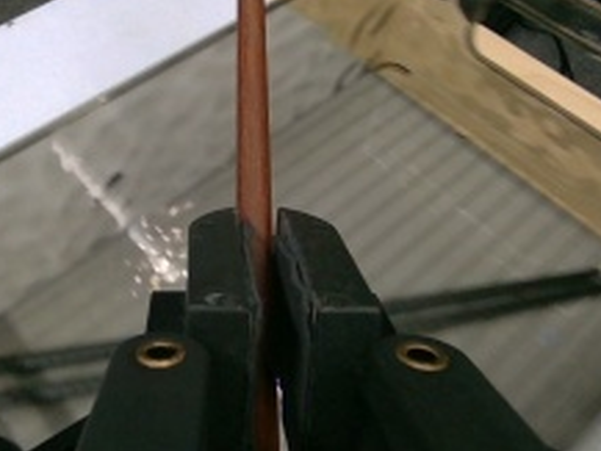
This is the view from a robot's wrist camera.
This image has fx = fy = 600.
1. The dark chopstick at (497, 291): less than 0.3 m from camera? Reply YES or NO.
YES
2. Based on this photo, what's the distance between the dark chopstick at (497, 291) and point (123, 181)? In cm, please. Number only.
14.9
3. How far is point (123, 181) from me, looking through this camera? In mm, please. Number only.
219
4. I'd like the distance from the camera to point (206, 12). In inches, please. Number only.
12.6
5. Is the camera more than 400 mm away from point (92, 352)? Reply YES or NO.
NO
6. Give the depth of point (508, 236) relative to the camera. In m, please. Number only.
0.263
